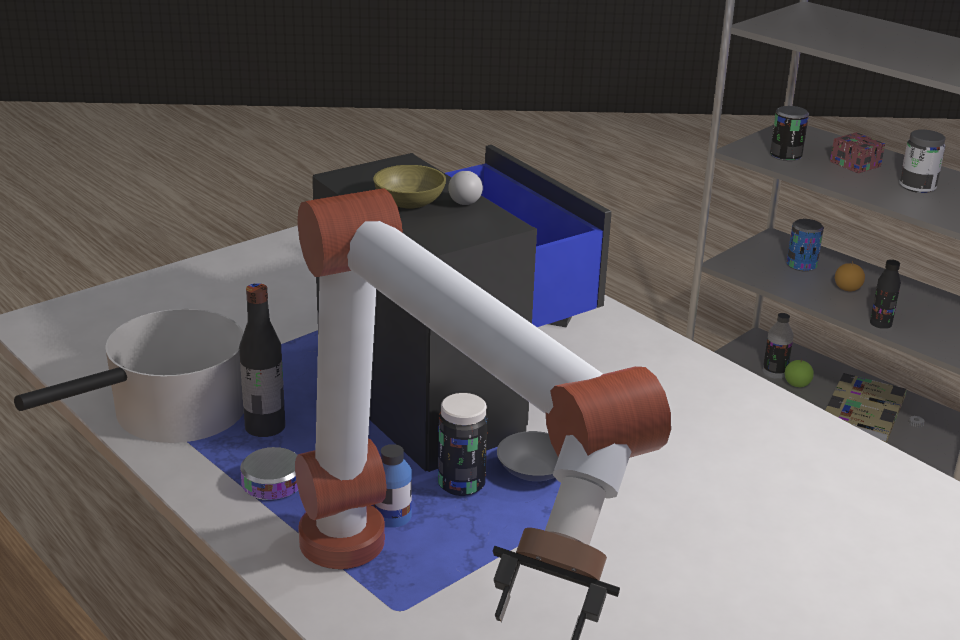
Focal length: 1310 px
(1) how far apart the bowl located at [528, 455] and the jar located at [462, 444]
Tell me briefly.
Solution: Looks like 0.5 feet.
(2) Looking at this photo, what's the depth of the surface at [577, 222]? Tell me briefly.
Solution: 6.3 feet or so.
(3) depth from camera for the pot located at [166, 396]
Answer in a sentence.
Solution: The camera is 6.1 feet from the pot located at [166, 396].
